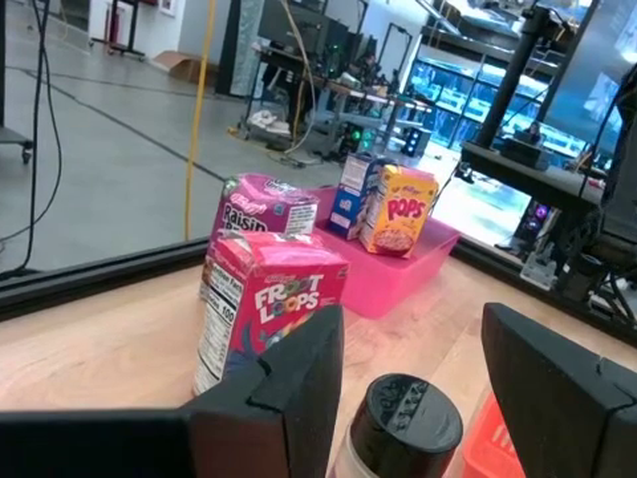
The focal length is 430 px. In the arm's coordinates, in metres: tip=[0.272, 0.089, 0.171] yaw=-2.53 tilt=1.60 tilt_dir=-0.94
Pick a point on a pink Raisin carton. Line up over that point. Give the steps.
Pink Raisin carton: pixel (267, 210)
Going straight down, the gripper lands: below the picture
Gap right in the picture ≈ -0.077 m
Gap up in the picture ≈ 0.228 m
Picture right, in the arm's axes = (cos(yaw), sin(yaw)) = (cos(-2.53), sin(-2.53)) = (-0.819, -0.574)
Picture up, in the arm's axes = (-sin(yaw), cos(yaw)) = (0.574, -0.819)
Move = gap right · picture right + gap up · picture up = -0.077 · (-0.819, -0.574) + 0.228 · (0.574, -0.819) = (0.194, -0.143) m
Target = tip + move = (0.272, 0.089) + (0.194, -0.143) = (0.466, -0.054) m
Length of the move = √(0.194² + (-0.143)²) = 0.241 m
Already lined up (within 0.02 m)? 0.241 ≥ 0.02, so no
